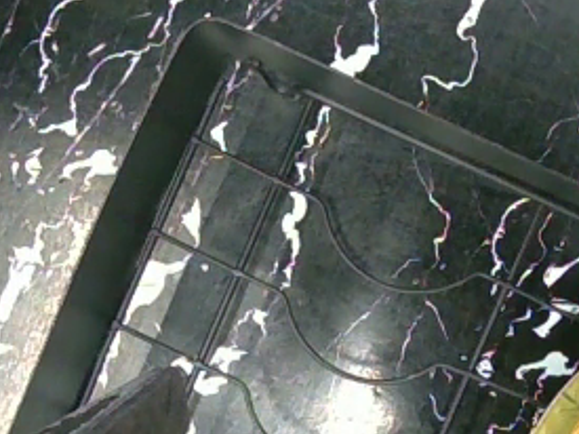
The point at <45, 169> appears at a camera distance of 33.9 centimetres.
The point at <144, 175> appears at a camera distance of 28.8 centimetres.
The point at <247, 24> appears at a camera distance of 32.8 centimetres.
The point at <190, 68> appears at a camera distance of 27.5 centimetres.
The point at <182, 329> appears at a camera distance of 32.6 centimetres.
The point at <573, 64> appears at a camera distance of 30.6 centimetres.
